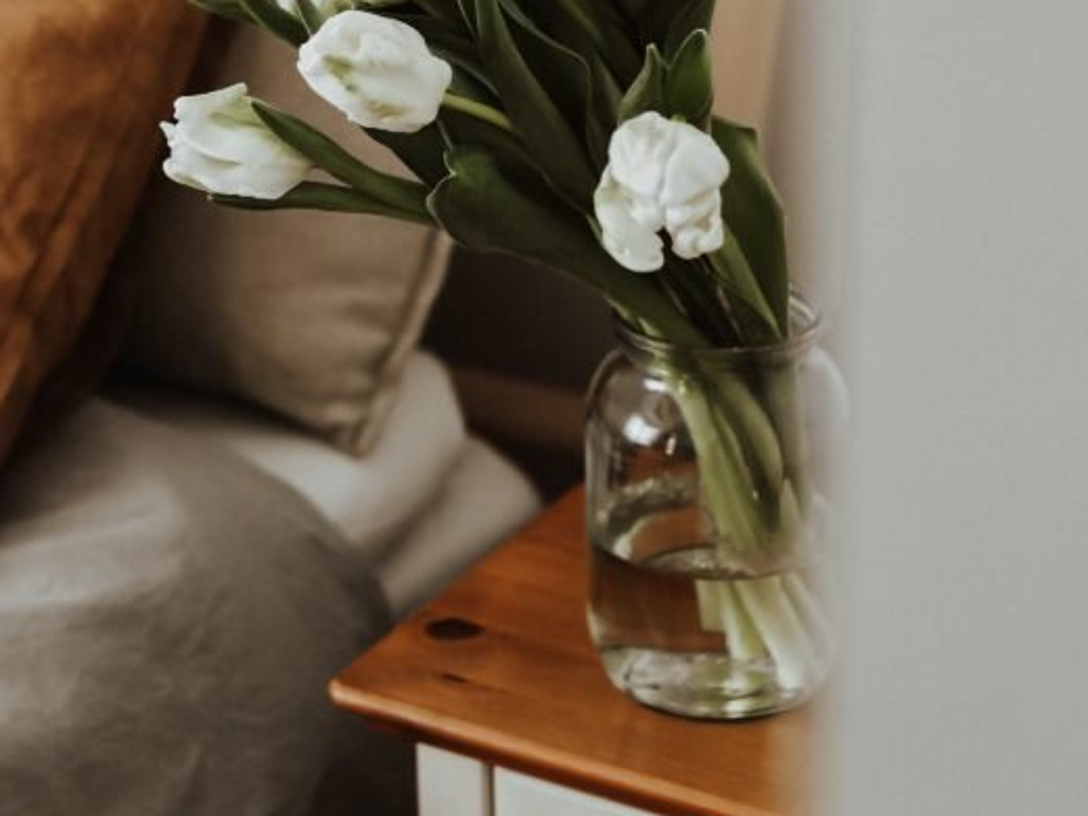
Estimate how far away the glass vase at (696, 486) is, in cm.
109.1
